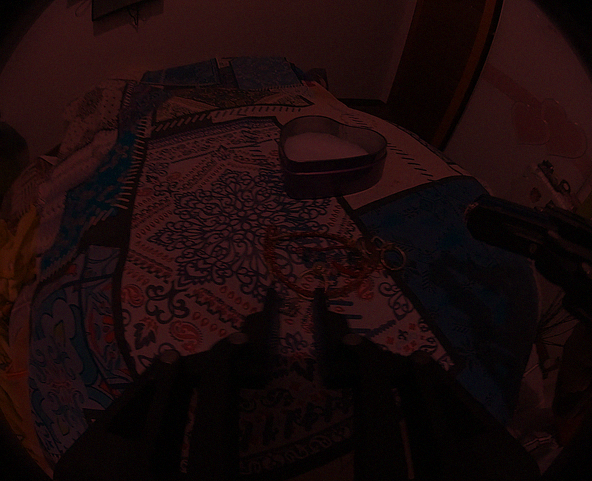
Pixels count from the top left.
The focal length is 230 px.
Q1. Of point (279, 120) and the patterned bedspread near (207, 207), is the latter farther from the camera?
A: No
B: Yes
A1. A

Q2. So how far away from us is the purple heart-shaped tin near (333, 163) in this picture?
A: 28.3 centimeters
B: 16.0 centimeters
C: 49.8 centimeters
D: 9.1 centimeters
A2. B

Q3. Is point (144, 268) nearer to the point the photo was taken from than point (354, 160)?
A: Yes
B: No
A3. A

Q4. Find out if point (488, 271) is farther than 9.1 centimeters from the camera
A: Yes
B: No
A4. A

